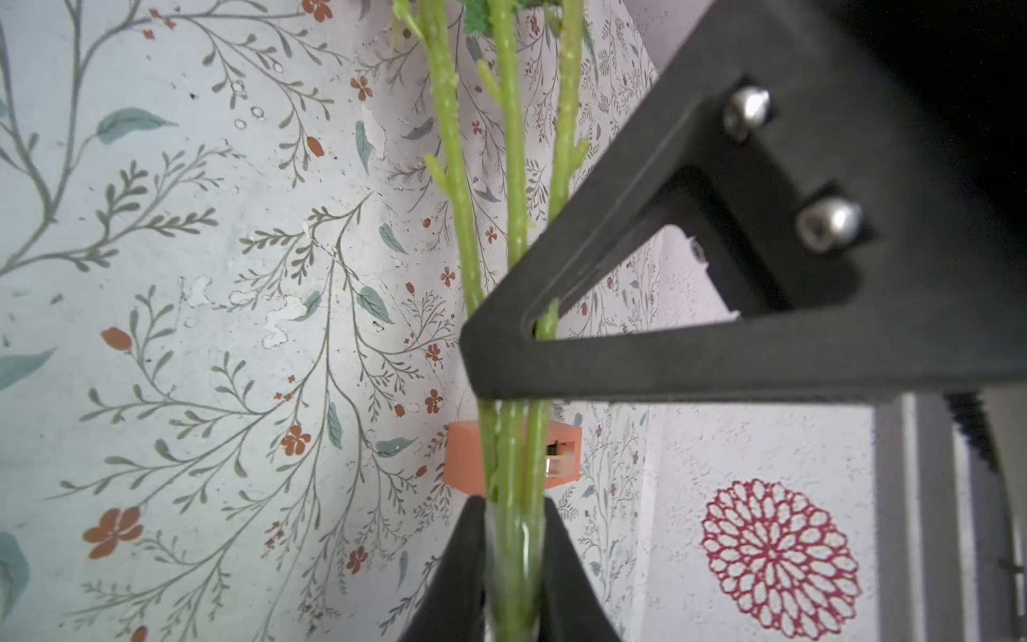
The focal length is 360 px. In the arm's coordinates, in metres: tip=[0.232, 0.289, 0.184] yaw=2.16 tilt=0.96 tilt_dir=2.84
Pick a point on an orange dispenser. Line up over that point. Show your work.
Orange dispenser: pixel (465, 471)
Where the gripper would land: (294, 421)
Gap right in the picture ≈ 0.111 m
Gap up in the picture ≈ -0.046 m
Picture right, in the arm's axes = (cos(yaw), sin(yaw)) = (cos(2.16), sin(2.16)) = (-0.556, 0.831)
Picture up, in the arm's axes = (-sin(yaw), cos(yaw)) = (-0.831, -0.556)
Move = gap right × picture right + gap up × picture up = 0.111 × (-0.556, 0.831) + (-0.046) × (-0.831, -0.556) = (-0.023, 0.118) m
New position = tip + move = (0.232, 0.289) + (-0.023, 0.118) = (0.209, 0.407) m
Length of the move = √((-0.023)² + 0.118²) = 0.120 m
Lined up to begin with (within 0.02 m)? 0.120 ≥ 0.02, so no
